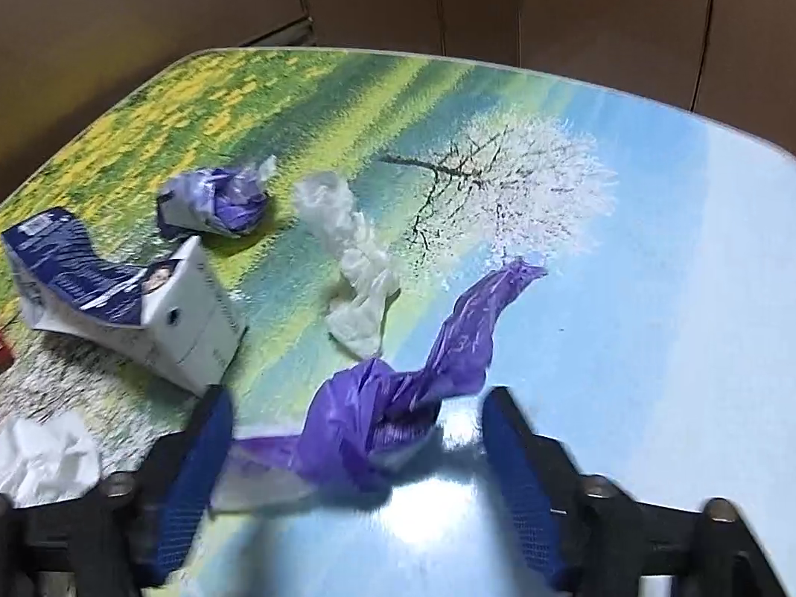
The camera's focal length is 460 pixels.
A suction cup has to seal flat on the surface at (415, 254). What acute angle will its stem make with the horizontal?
Approx. 90 deg
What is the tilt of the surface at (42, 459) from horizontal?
Approx. 37 deg
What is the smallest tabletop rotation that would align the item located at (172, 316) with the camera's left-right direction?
Approx. 23 deg
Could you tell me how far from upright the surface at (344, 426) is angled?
Approx. 66 deg
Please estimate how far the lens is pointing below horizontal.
Approx. 52 deg
